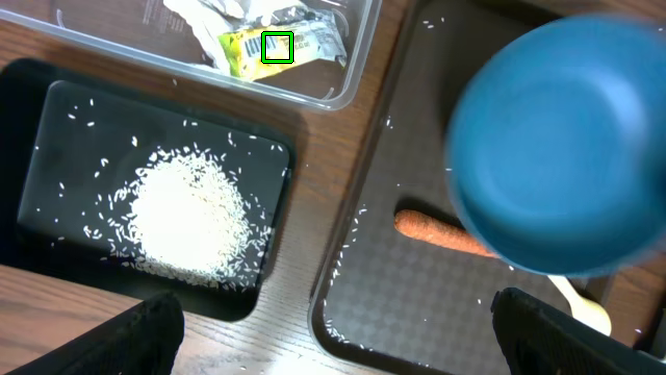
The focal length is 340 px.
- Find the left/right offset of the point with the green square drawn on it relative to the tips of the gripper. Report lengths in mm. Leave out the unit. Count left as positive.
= 50
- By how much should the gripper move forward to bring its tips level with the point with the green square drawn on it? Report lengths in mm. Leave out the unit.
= 243
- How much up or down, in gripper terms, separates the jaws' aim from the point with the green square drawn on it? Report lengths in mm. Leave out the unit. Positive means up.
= 53
